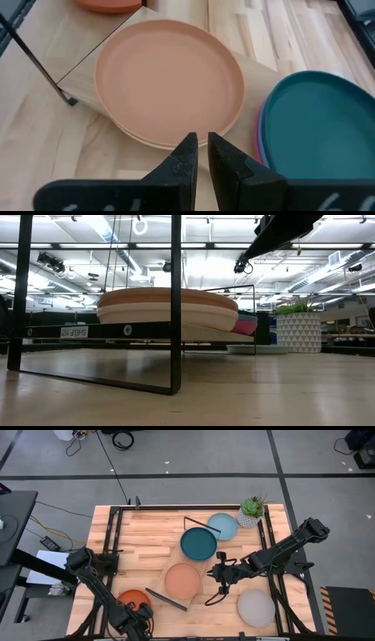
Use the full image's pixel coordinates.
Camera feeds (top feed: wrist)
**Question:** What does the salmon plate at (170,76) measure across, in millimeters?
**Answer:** 183 millimeters

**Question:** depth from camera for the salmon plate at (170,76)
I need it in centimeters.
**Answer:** 26.0 centimeters

